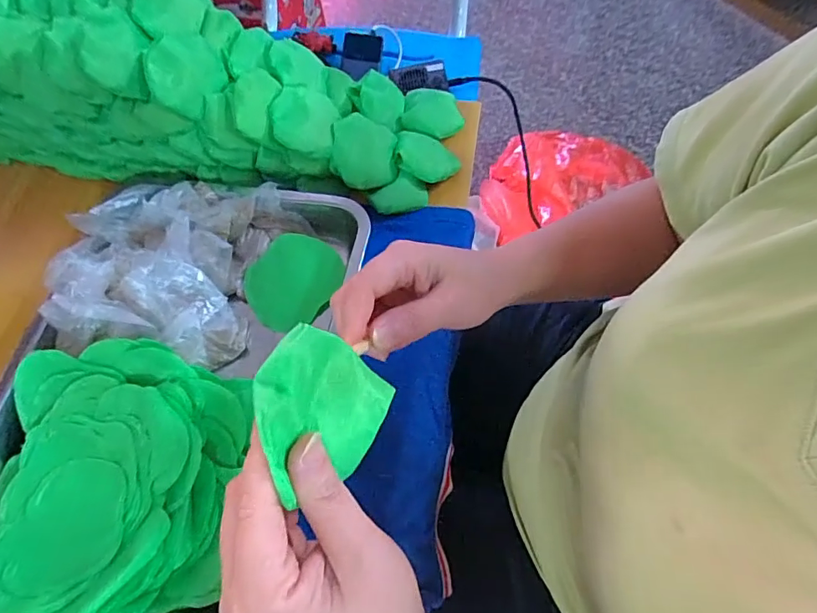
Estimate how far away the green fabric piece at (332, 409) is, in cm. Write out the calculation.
Edges: (393, 387), (281, 506)
True size ≈ 6.6 cm
Size in pixels = sqrt((393 - 281)^2 + (506 - 387)^2) = 163 px
Focal length ≈ 490 px
Distance = focal length * true size / size in pixels = 490 * 6.6 / 163 = 19.8 cm
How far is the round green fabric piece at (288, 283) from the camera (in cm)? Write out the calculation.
Edges: (328, 243), (259, 320)
True size ≈ 9.3 cm
Size in pixels = sqrt((328 - 259)^2 + (320 - 243)^2) = 103 px
Distance = focal length * true size / size in pixels = 490 * 9.3 / 103 = 44.2 cm
